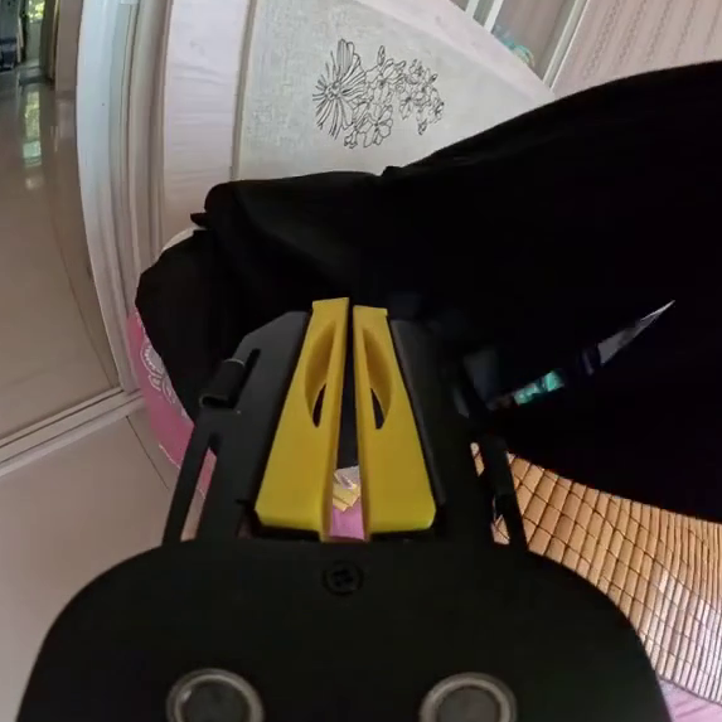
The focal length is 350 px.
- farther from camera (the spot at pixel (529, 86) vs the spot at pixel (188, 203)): spot at pixel (529, 86)
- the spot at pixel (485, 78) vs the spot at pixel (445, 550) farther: spot at pixel (485, 78)
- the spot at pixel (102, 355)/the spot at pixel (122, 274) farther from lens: spot at pixel (102, 355)
